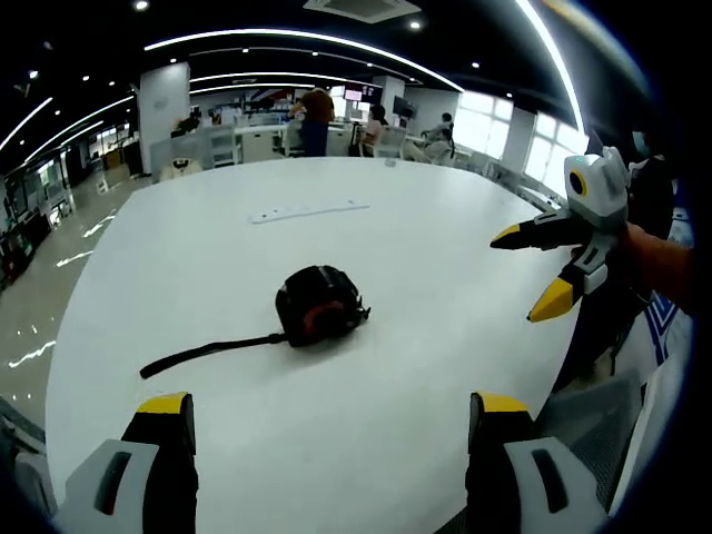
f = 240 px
Check whether the camera can see a tape measure. Answer: yes
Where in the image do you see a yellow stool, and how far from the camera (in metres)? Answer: This image doesn't seem to have a yellow stool in it.
